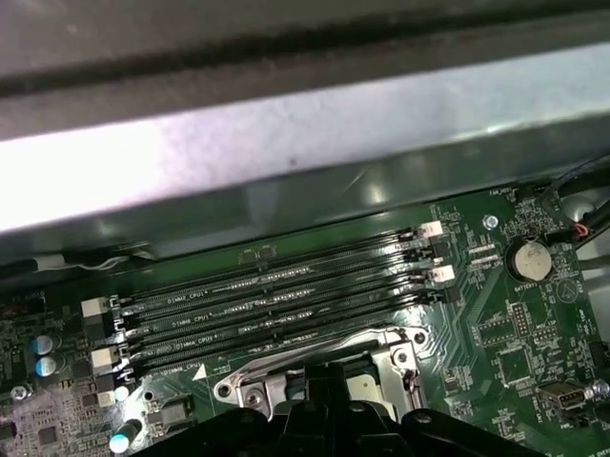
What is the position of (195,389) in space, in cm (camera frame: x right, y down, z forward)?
(-4.7, 7.0, 16.7)

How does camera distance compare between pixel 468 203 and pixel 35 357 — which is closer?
pixel 35 357

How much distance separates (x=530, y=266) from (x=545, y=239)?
21mm

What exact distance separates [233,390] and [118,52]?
0.535 feet

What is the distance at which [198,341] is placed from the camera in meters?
0.168

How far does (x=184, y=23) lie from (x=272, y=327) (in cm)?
15.6

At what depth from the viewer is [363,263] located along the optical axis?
0.180 meters

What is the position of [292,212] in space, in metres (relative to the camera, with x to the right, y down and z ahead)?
(-0.004, -0.007, 0.144)

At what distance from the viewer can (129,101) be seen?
29mm

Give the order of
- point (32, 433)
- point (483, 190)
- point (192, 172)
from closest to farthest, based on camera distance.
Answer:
point (192, 172), point (32, 433), point (483, 190)

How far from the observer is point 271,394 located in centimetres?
16.4

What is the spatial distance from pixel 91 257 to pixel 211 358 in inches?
2.63

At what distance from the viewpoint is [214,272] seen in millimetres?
172

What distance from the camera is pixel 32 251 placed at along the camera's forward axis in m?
0.115

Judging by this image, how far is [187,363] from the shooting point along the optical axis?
16.6 cm

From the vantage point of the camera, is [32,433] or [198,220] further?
[32,433]

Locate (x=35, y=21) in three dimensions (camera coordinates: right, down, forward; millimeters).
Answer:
(-20, -15, 27)

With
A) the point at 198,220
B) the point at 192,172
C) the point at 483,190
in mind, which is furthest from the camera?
the point at 483,190

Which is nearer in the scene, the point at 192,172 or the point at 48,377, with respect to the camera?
the point at 192,172

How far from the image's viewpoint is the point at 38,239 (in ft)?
0.332

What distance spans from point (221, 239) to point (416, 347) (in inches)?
4.15

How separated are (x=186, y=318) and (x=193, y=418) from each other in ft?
0.144

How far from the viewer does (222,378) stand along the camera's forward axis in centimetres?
16.8
